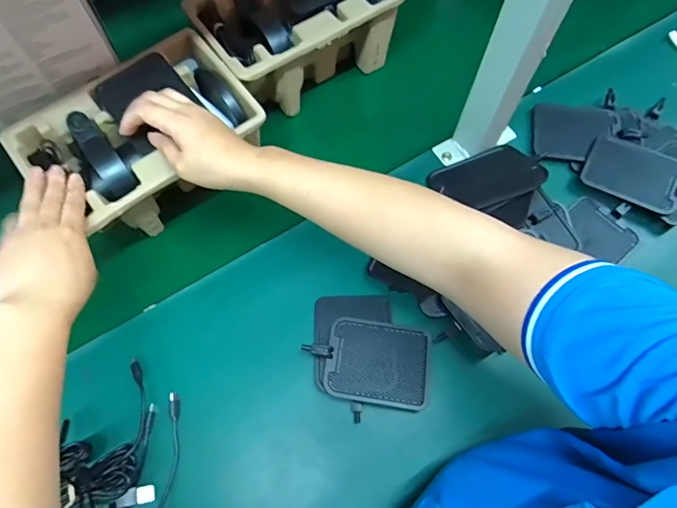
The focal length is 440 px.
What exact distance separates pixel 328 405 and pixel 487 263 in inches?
8.42

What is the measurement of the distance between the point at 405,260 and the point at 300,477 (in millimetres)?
224

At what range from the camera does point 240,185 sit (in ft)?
1.254

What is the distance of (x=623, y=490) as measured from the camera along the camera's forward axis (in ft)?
0.757

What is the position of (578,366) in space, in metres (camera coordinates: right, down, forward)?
(0.142, 0.067, 0.269)

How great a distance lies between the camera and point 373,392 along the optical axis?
0.419 m

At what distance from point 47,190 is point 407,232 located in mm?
327

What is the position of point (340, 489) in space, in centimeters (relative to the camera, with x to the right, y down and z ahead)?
(0.1, 21.1, 39.4)

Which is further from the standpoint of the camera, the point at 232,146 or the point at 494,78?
the point at 494,78

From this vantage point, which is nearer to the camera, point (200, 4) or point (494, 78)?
point (494, 78)

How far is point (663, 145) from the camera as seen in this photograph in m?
0.533

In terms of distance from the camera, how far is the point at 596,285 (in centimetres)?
27.0

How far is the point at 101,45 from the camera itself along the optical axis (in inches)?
17.68

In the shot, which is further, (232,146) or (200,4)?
(200,4)

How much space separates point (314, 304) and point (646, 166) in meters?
0.413

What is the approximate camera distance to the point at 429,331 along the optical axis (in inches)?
17.63

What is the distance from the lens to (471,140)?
52.3cm

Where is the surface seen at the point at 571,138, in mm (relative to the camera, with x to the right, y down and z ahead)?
(275, -137, 536)

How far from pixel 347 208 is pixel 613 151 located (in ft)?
1.228

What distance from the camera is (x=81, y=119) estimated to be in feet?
1.414

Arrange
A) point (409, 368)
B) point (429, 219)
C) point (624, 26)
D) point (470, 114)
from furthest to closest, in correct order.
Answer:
point (624, 26) → point (470, 114) → point (409, 368) → point (429, 219)

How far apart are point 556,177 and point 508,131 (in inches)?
3.22

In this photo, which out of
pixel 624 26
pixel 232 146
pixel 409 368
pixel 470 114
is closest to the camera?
pixel 232 146
